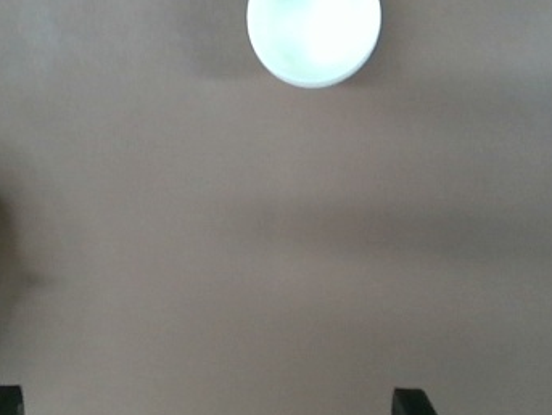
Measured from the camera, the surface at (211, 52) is 44 centimetres away.
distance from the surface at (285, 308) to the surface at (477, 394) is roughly 17 centimetres
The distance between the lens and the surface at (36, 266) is 47 centimetres.
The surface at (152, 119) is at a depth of 45 centimetres.
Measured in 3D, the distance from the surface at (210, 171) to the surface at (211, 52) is 9 centimetres.
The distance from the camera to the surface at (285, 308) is 48 centimetres.
